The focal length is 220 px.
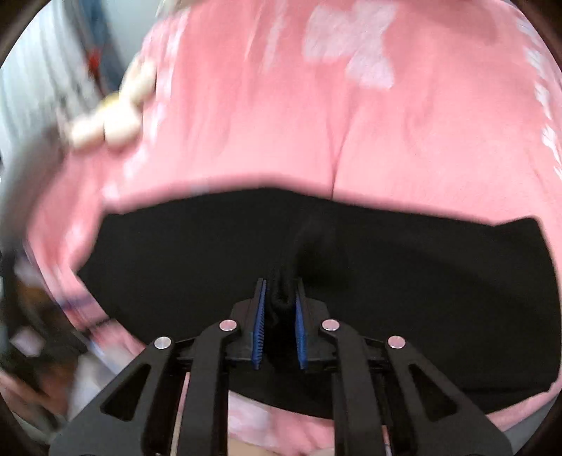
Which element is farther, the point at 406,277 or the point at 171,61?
the point at 171,61

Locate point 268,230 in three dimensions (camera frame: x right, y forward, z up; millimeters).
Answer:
(-11, 240, -1)

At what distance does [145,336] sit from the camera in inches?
7.41

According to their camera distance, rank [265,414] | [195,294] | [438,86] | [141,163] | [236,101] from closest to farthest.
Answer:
[265,414] → [195,294] → [438,86] → [236,101] → [141,163]

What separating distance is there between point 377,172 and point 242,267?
228 millimetres

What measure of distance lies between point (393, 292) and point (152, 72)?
0.88 meters

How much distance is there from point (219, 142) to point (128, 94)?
55.6cm

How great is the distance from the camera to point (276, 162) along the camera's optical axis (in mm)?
363

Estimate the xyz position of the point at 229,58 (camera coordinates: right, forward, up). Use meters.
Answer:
(-0.126, 0.411, 0.431)

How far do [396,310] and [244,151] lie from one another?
0.36 meters

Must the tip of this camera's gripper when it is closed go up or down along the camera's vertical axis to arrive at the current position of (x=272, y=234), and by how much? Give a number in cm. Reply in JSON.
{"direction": "up", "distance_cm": 3.1}

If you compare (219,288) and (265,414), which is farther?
(219,288)

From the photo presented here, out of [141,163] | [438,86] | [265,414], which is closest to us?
[265,414]

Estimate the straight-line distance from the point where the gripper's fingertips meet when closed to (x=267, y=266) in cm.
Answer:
7.9

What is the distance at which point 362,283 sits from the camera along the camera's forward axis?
0.17 m

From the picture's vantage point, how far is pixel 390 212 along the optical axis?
22.0cm

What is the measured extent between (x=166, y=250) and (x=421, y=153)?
389 mm

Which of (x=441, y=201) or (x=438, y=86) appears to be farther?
(x=438, y=86)

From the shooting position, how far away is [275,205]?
261 millimetres

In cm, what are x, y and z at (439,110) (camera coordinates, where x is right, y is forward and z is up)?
(30.2, 27.6, 22.4)

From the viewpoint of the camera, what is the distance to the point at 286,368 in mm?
145

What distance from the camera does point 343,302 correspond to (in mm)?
166

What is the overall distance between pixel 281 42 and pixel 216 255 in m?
0.50

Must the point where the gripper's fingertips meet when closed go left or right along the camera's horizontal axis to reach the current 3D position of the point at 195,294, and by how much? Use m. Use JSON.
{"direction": "left", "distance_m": 0.084}

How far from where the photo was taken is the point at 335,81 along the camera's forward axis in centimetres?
36.3

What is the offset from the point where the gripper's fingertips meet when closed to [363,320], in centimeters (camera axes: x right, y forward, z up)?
(6.5, 2.2, -3.5)

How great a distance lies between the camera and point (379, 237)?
19.9 cm
